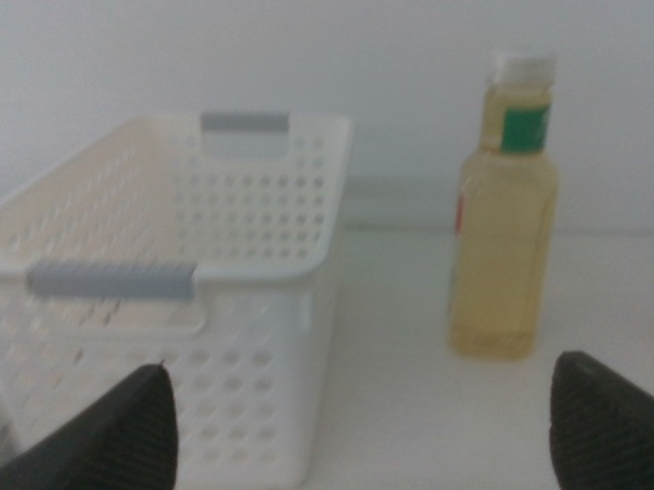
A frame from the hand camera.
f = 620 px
**To grab the bottle, do I steer left or right? Answer in a sentence.**
The side of the gripper that the bottle is on is the right.

